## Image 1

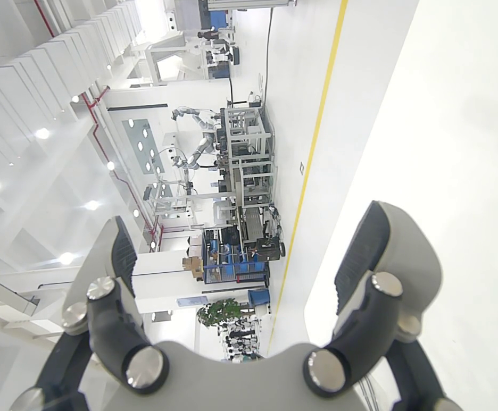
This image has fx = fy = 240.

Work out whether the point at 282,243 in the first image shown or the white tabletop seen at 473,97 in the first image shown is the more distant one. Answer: The point at 282,243 in the first image shown.
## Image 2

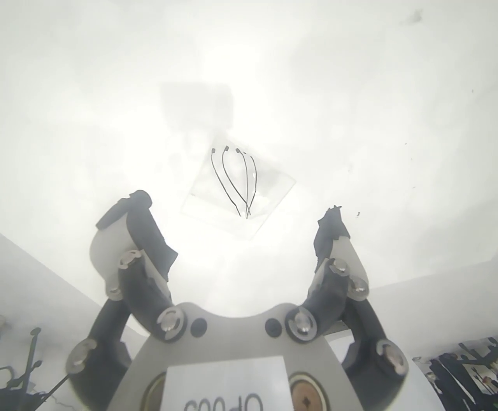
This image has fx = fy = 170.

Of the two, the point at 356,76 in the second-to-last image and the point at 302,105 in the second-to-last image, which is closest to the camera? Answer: The point at 356,76 in the second-to-last image.
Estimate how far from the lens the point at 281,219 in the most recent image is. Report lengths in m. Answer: 0.26 metres.
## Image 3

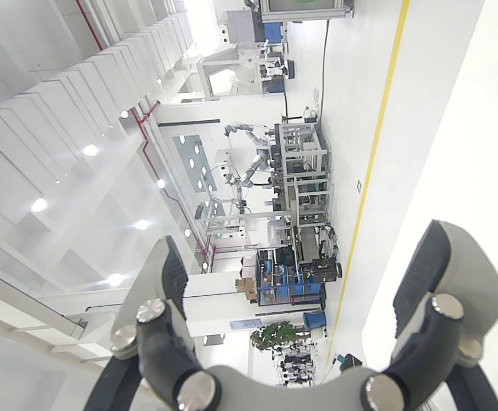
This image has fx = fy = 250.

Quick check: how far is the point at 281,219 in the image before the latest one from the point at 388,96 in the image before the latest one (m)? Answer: 0.18 metres.
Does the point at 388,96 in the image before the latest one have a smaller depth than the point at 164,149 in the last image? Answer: Yes.
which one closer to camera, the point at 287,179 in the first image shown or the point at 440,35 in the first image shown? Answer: The point at 440,35 in the first image shown.
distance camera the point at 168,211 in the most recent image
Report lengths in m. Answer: 6.39 metres.
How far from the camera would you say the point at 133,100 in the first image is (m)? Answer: 5.73 metres.
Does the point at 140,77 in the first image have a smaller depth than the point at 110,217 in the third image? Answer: No.
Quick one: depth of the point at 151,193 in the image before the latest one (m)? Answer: 0.22 metres.
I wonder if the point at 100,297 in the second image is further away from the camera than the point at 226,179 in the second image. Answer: Yes.
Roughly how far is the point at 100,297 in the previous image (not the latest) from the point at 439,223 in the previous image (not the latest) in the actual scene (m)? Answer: 0.59 metres.
